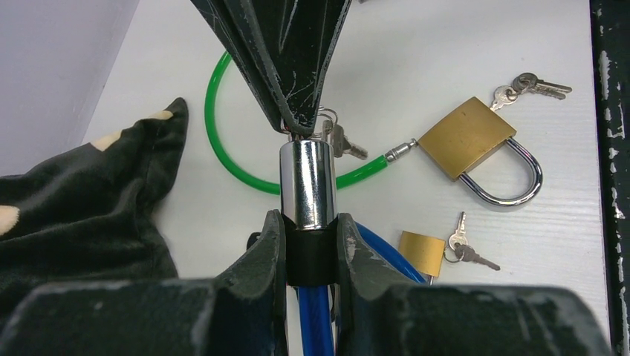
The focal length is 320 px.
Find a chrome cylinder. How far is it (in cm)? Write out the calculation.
Location: (307, 165)
Edge pixels: (306, 139), (309, 229)
Size in pixels = √((309 - 306)² + (229 - 139)²) = 90 px
Physical size ≈ 3.7 cm
Distance from the camera = focal length · physical size / size in pixels = 320 · 3.7 / 90 = 13.2 cm
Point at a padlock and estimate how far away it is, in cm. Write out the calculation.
Location: (471, 133)
Edge pixels: (446, 117), (529, 200)
Size in pixels = √((529 - 446)² + (200 - 117)²) = 117 px
Physical size ≈ 9.7 cm
Distance from the camera = focal length · physical size / size in pixels = 320 · 9.7 / 117 = 26.5 cm
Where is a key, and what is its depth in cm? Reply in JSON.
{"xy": [466, 255], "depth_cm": 26.5}
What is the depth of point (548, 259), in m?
0.24
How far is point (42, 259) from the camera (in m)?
0.28
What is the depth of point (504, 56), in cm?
30.9
